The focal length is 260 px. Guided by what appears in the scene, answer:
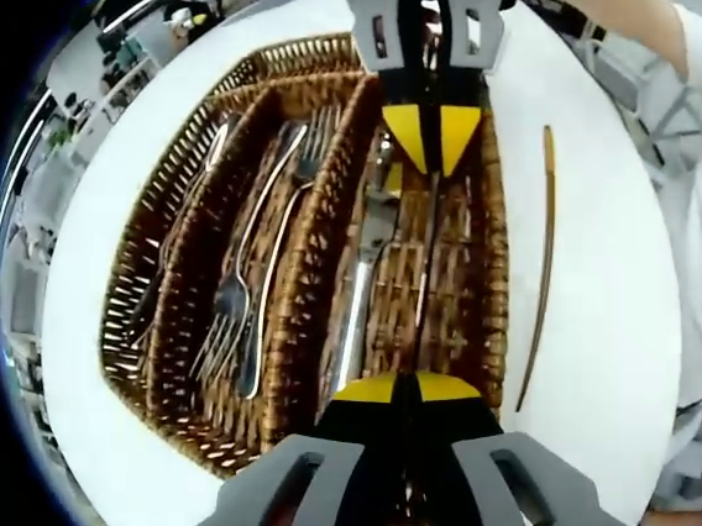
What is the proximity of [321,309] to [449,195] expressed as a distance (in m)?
0.100

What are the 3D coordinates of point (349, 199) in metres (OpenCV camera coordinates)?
(-0.002, -0.038, 0.153)

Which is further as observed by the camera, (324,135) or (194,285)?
(324,135)

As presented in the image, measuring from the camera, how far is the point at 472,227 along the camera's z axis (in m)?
0.139

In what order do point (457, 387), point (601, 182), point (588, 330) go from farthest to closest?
point (601, 182) > point (588, 330) > point (457, 387)

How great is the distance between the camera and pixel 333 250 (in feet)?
0.459

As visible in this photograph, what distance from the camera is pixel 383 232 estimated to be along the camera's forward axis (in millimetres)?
148

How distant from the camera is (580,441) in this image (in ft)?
0.267

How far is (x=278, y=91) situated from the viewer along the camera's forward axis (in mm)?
172

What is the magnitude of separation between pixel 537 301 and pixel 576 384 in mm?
59

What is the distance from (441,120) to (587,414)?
7.42 inches

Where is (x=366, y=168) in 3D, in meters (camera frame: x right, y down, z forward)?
(0.009, -0.063, 0.166)

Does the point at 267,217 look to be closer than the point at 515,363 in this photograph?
No

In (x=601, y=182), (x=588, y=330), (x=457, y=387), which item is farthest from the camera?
(x=601, y=182)

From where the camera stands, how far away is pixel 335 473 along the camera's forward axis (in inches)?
1.94

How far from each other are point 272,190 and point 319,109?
77 millimetres

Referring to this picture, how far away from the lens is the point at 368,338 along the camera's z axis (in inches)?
5.19

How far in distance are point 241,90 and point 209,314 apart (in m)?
0.180

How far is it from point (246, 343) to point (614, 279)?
0.802 feet

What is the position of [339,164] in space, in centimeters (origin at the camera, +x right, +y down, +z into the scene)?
(-0.8, -5.3, 13.5)

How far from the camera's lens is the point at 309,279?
12.1cm

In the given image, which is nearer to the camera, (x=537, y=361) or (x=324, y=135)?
(x=537, y=361)

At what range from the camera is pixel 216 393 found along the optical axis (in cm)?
13.6
